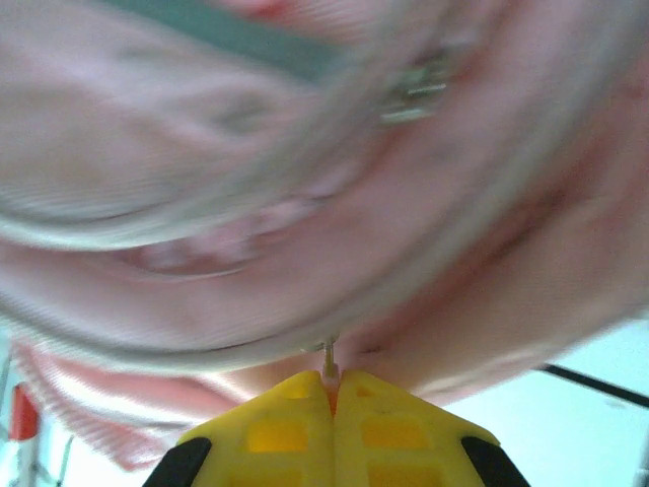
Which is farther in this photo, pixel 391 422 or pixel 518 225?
pixel 518 225

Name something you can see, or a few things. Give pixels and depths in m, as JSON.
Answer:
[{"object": "backpack", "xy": [305, 204], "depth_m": 0.108}]

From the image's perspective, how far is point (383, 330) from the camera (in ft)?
0.36

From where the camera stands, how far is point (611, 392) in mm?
136

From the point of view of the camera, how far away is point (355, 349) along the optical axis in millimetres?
109

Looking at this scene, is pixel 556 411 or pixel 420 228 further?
pixel 556 411

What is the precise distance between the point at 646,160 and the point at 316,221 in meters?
0.09

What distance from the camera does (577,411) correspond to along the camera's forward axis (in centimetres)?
14.1

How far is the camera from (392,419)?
0.07m

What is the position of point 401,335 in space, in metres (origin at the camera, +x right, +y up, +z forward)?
(0.021, -0.024, 0.111)

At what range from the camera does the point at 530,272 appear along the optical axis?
0.345 ft

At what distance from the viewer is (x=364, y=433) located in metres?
0.07

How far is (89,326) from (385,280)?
8.2 centimetres

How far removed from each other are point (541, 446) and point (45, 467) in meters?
0.33

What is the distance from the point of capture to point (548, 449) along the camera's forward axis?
0.474ft

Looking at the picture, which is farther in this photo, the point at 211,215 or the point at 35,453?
the point at 35,453

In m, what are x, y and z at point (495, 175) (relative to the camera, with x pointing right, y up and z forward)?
(0.042, 0.018, 0.097)
